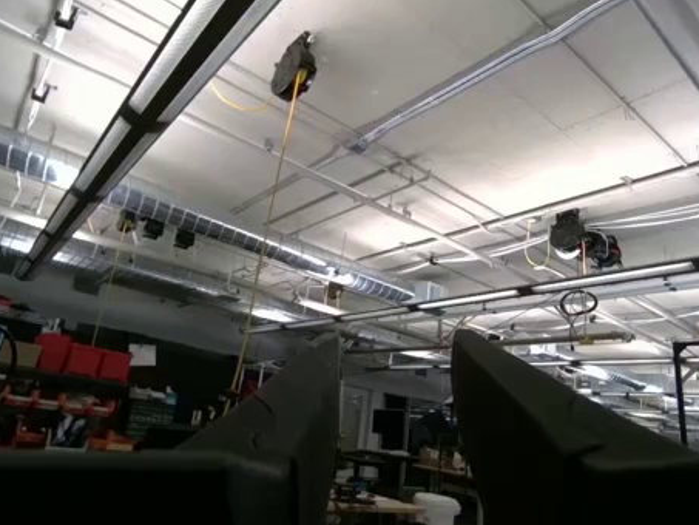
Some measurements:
the spot at pixel 596,127 depth (from camera)	9.2 ft
the spot at pixel 480,165 z-depth	10.8 ft
the spot at pixel 636,196 distance from lens	11.1 ft
camera-to-spot at pixel 531,267 distance	15.0 ft
